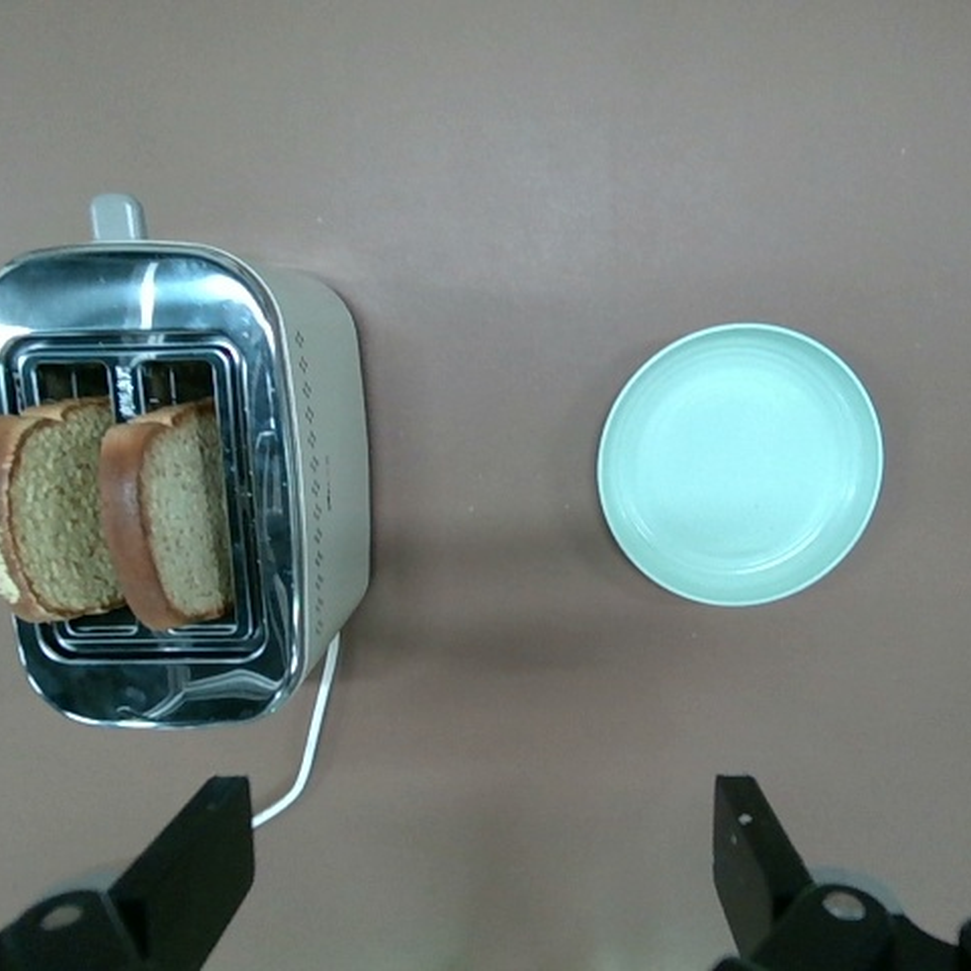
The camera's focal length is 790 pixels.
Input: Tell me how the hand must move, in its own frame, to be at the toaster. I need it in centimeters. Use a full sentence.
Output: The displacement from the fingertips to the toaster in the end-effector frame is 18.5 cm left, 12.7 cm up and 22.0 cm forward.
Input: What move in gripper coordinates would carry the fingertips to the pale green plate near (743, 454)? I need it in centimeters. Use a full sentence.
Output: Using the gripper's own axes, the move from the fingertips to the pale green plate near (743, 454) is 15.8 cm right, 5.6 cm up and 40.5 cm forward.
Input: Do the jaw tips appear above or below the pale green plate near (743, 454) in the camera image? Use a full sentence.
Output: In the camera image, the jaw tips are below the pale green plate near (743, 454).
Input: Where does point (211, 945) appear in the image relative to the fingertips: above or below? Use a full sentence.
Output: Point (211, 945) appears below the fingertips in the image.
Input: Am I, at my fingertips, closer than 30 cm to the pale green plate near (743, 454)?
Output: no
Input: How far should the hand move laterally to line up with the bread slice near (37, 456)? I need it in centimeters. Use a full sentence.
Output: Seen from the wrist camera, the bread slice near (37, 456) is offset from the fingertips by 21.9 cm left.
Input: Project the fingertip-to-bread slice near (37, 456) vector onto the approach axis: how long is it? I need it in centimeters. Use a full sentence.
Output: Counting only the direction the gripper points, the bread slice near (37, 456) is ahead of the jaw tips by 19.9 cm.
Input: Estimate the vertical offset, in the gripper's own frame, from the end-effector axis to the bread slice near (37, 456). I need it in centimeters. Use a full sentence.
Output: The up/down offset of the bread slice near (37, 456) from the tool axis, in the gripper frame, is 6.3 cm up.
